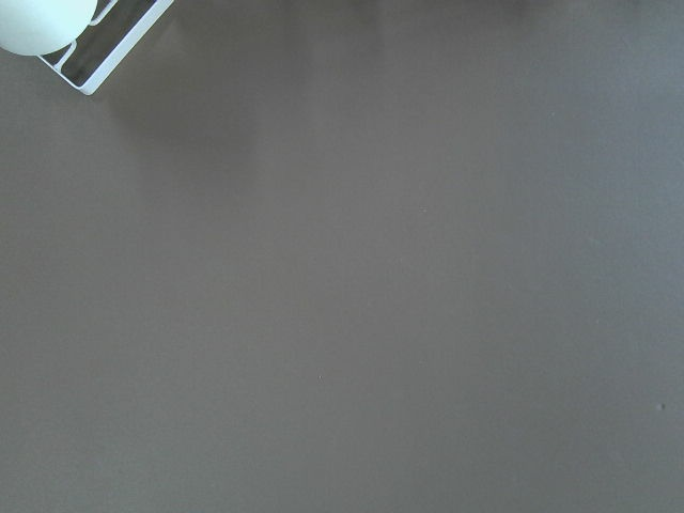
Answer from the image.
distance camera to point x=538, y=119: 38.5 centimeters.
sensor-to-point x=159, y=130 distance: 38.3 centimeters.
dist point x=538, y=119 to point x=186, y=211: 28.1 centimeters.
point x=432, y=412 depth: 38.0 centimeters.
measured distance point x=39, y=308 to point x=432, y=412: 31.2 centimeters.
